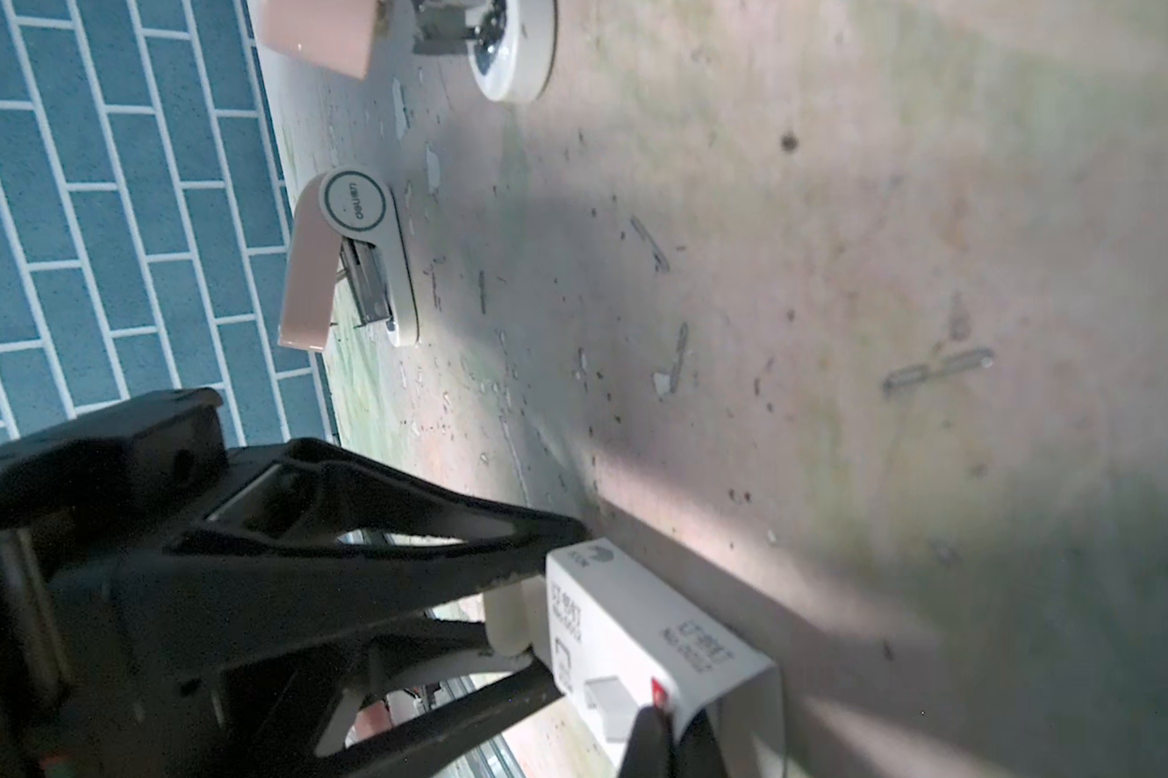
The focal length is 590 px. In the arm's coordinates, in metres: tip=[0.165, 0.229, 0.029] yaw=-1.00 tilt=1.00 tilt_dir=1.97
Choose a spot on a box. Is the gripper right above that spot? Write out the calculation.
Box: pixel (641, 652)
Going straight down, the gripper lands at: (739, 688)
Offset right in the picture ~ -0.004 m
Offset up in the picture ~ 0.012 m
Picture right, in the arm's axes = (cos(yaw), sin(yaw)) = (cos(-1.00), sin(-1.00)) = (0.540, -0.841)
Picture up, in the arm's axes = (-sin(yaw), cos(yaw)) = (0.841, 0.540)
Move = offset right * picture right + offset up * picture up = -0.004 * (0.540, -0.841) + 0.012 * (0.841, 0.540) = (0.008, 0.010) m
Goal = tip + move = (0.165, 0.229) + (0.008, 0.010) = (0.173, 0.239) m
Length of the move = sqrt(0.008**2 + 0.010**2) = 0.013 m
Lined up (within 0.02 m)? 0.013 < 0.02, so yes
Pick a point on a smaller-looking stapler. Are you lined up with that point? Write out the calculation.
Smaller-looking stapler: pixel (348, 243)
Going straight down, the gripper lands at: (739, 688)
Offset right in the picture ~ -0.206 m
Offset up in the picture ~ 0.056 m
Picture right, in the arm's axes = (cos(yaw), sin(yaw)) = (cos(-1.00), sin(-1.00)) = (0.540, -0.841)
Picture up, in the arm's axes = (-sin(yaw), cos(yaw)) = (0.841, 0.540)
Move = offset right * picture right + offset up * picture up = -0.206 * (0.540, -0.841) + 0.056 * (0.841, 0.540) = (-0.064, 0.203) m
Goal = tip + move = (0.165, 0.229) + (-0.064, 0.203) = (0.101, 0.432) m
Length of the move = sqrt((-0.064)**2 + 0.203**2) = 0.213 m
Lined up (within 0.02 m)? 0.213 >= 0.02, so no
